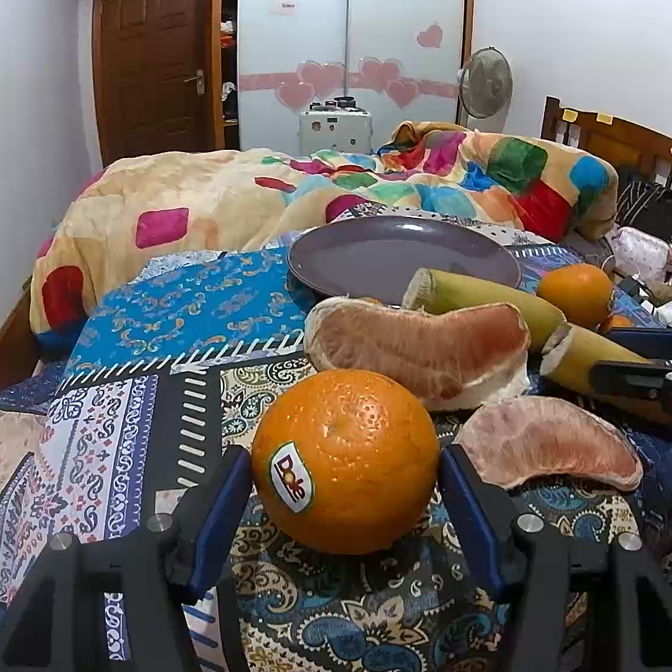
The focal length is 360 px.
the stickered orange at pixel [346, 448] breadth	58 mm
closest between the stickered orange at pixel [346, 448] and the colourful quilt at pixel [143, 208]	the stickered orange
the pale peeled wedge at pixel [464, 357] distance to camera	167 mm
d(the pale peeled wedge at pixel [464, 357], the colourful quilt at pixel [143, 208])	591 mm
